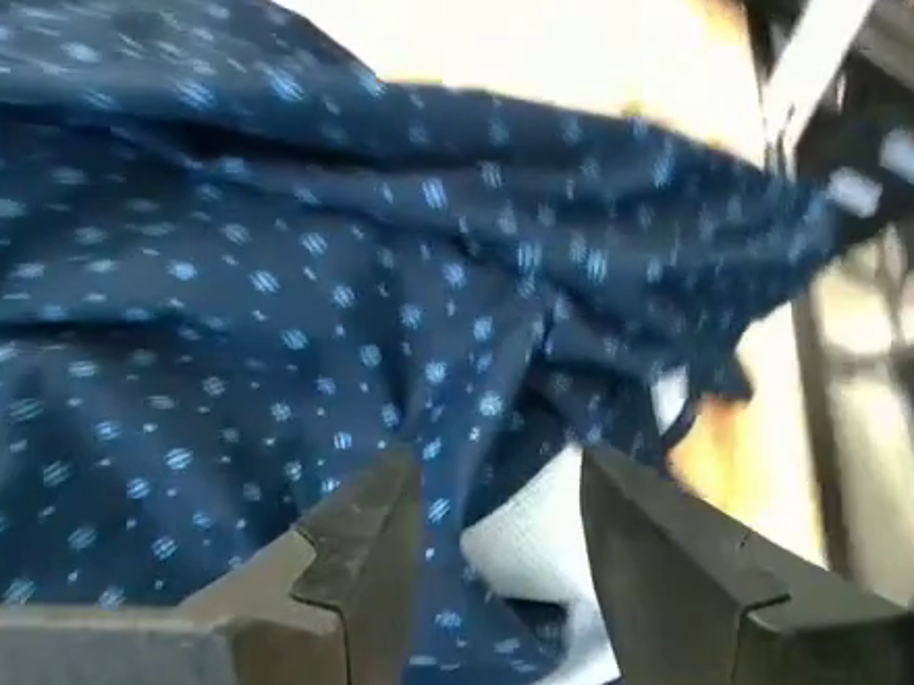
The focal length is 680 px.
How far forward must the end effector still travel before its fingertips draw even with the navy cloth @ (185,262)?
roughly 2.2 in

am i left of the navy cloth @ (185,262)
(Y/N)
N

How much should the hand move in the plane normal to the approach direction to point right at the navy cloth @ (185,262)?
left by 2.8 in, up by 1.0 in

